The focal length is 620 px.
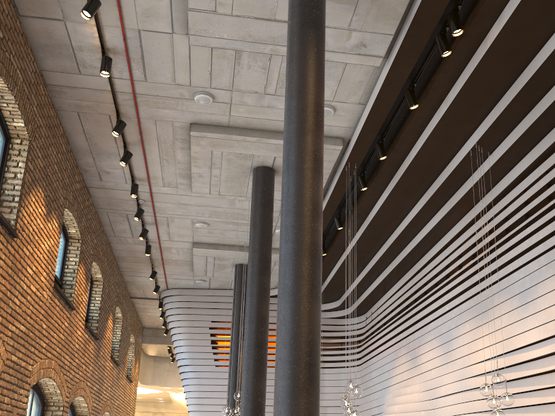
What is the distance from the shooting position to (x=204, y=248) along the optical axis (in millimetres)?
14434

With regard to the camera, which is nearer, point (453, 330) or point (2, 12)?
point (2, 12)

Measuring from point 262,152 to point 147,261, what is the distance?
7.06m

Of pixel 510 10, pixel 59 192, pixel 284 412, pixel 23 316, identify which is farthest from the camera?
pixel 59 192

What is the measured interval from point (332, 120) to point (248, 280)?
2770 mm

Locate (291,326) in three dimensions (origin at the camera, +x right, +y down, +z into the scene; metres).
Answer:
(0.11, 0.96, 5.01)

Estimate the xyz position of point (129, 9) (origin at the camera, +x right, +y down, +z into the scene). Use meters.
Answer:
(-1.67, -2.22, 7.34)

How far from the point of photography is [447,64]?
25.2 ft

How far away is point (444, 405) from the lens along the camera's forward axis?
10436 mm

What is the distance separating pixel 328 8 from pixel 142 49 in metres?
2.44

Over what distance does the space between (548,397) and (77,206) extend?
8168 mm

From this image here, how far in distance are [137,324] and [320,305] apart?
1741cm

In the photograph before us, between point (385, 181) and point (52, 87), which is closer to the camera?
point (52, 87)

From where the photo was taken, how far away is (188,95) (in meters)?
8.88

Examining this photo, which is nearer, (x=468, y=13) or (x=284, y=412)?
(x=284, y=412)

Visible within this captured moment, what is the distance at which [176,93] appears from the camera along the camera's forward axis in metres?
8.84

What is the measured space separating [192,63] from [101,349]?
28.1 ft

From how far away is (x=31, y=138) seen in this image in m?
8.22

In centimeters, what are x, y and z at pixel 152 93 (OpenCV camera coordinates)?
(-173, -157, 887)

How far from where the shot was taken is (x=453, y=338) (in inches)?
408

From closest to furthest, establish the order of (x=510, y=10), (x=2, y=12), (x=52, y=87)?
(x=510, y=10) → (x=2, y=12) → (x=52, y=87)

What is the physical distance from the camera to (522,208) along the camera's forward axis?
8841mm

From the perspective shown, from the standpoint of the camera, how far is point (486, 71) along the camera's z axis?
24.5 ft
